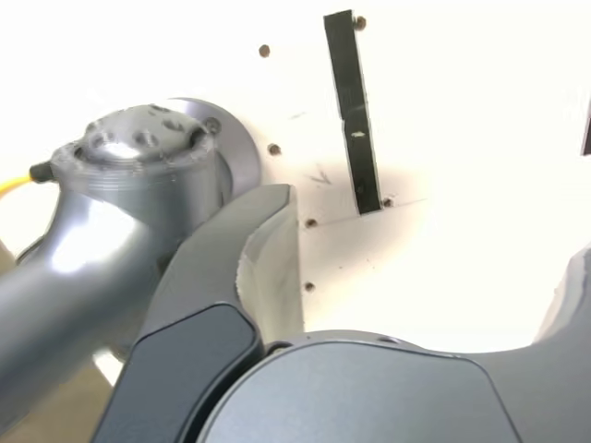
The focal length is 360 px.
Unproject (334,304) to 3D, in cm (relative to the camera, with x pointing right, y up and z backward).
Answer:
(4.1, -8.0, -34.9)

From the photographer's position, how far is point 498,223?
1.047ft

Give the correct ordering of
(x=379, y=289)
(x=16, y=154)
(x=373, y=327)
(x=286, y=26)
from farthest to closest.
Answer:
(x=373, y=327) → (x=379, y=289) → (x=16, y=154) → (x=286, y=26)

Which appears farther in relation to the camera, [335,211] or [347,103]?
[335,211]

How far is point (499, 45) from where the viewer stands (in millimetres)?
246

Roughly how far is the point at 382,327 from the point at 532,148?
21.3 cm

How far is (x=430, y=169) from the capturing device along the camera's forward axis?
0.29 m

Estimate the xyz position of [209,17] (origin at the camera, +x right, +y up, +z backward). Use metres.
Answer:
(-0.052, 0.127, -0.222)

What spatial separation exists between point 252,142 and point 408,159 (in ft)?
0.40

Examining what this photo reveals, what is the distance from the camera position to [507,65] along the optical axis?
0.25 meters

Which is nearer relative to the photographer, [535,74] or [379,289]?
[535,74]

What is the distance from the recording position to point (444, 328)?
38.0 centimetres

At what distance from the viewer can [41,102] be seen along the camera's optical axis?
23.7 centimetres

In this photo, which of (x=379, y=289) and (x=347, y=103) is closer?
(x=347, y=103)

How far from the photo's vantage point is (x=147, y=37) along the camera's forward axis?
0.734ft

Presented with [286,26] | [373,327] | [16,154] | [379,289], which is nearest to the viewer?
[286,26]

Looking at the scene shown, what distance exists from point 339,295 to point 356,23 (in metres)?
0.23

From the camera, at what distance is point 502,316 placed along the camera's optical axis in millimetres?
379

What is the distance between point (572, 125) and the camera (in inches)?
10.99

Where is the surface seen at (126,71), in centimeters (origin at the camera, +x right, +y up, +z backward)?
(-10.8, 9.8, -23.2)

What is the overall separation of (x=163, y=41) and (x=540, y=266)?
1.248ft

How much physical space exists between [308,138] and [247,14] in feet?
0.30

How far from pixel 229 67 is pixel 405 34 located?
4.68 inches
